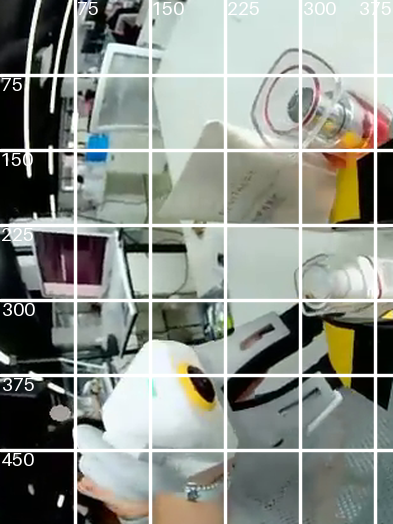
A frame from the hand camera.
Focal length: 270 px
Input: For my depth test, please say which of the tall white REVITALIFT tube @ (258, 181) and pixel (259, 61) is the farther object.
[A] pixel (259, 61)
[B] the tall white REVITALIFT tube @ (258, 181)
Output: [A]
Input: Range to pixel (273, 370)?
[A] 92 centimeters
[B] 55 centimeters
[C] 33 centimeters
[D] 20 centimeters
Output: [C]
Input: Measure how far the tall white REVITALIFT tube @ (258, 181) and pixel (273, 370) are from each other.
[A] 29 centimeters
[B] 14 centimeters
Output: [A]
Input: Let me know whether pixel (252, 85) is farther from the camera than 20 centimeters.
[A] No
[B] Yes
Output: [B]
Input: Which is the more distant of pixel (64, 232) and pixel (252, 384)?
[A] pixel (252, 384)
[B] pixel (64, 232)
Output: [B]
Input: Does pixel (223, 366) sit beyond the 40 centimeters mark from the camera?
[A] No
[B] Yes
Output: [A]
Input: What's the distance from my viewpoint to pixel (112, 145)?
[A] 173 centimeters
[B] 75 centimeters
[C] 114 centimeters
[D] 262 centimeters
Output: [D]
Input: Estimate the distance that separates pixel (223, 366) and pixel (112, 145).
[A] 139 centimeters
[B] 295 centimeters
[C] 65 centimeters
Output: [B]
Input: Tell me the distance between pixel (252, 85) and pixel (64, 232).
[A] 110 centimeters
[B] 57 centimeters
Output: [B]
